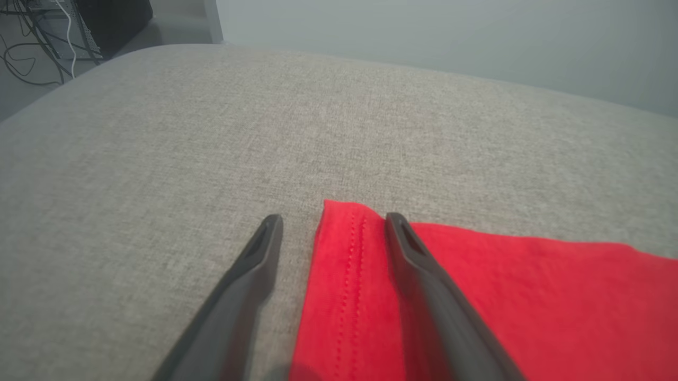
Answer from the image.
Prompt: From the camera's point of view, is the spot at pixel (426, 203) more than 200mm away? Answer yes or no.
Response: no

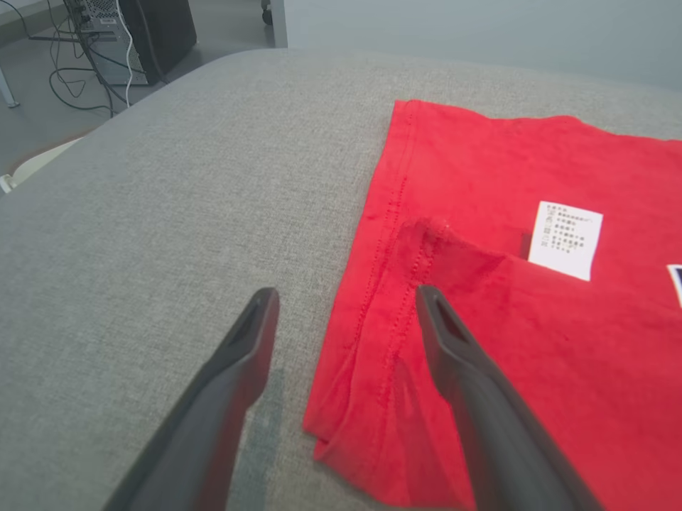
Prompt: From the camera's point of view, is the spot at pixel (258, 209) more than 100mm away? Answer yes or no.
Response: yes

